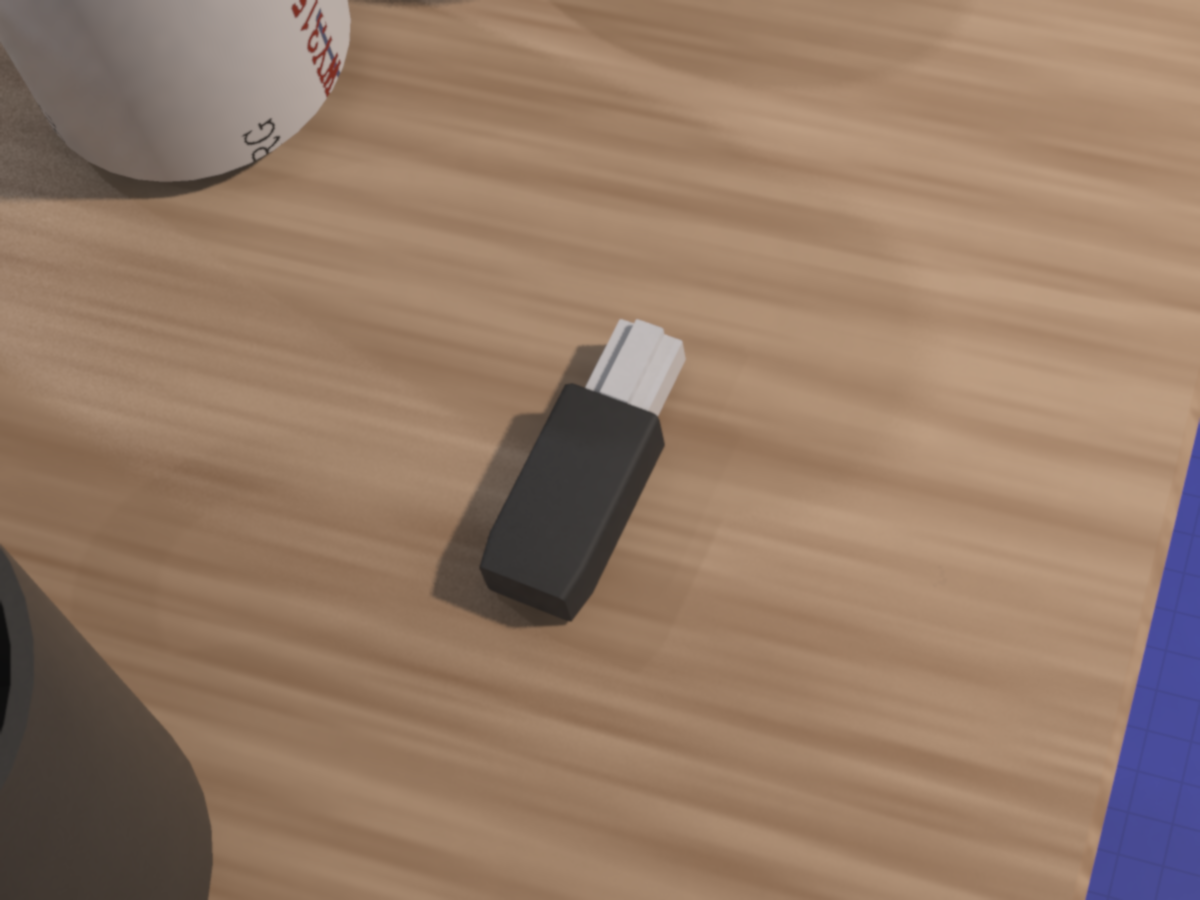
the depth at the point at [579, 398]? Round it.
39 cm
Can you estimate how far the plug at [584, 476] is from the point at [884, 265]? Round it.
7 cm
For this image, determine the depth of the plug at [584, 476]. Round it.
39 cm
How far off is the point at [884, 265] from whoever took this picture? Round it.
41 cm
